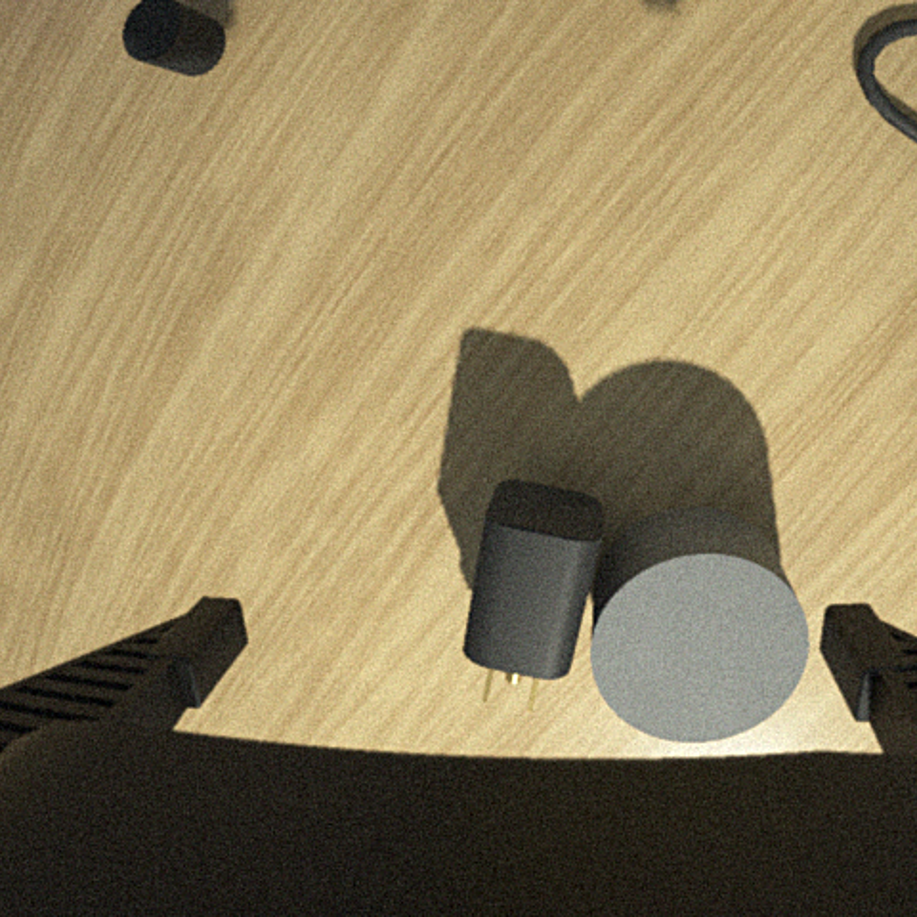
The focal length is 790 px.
Query: What lateral correction lines the TCP up with the cylinder at (696, 627)?
A. 0.037 m to the left
B. 0.037 m to the right
Result: B. 0.037 m to the right
Query: The cap at (172, 37) is the target. How far do I shift sideways and vertically to align?
A. 0.094 m to the left and 0.118 m up
B. 0.094 m to the right and 0.118 m down
C. 0.094 m to the left and 0.118 m down
D. 0.094 m to the right and 0.118 m up
Result: A. 0.094 m to the left and 0.118 m up
Query: In the wrist camera, up or down from the end effector centerline, how far is the spot at pixel (891, 205)?
A. 0.073 m down
B. 0.073 m up
Result: B. 0.073 m up
Query: What lateral offset do the fingertips have to make up to be aligned with the spot at pixel (253, 214)?
A. 0.083 m to the left
B. 0.083 m to the right
Result: A. 0.083 m to the left
Query: side-to-side offset of the spot at pixel (388, 591) from fingertips
A. 0.050 m to the right
B. 0.050 m to the left
Result: B. 0.050 m to the left
